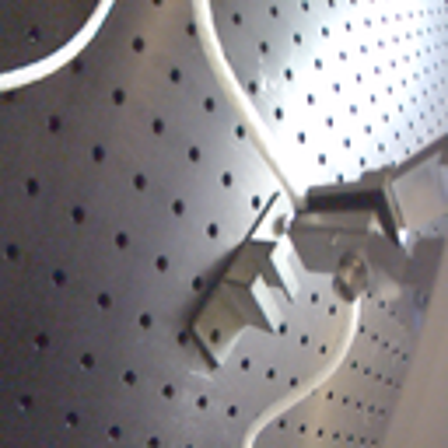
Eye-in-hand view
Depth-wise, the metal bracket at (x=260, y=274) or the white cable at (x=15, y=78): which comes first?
the white cable
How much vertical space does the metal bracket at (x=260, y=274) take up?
29 mm
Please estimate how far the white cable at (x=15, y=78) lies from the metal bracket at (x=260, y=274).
159 mm
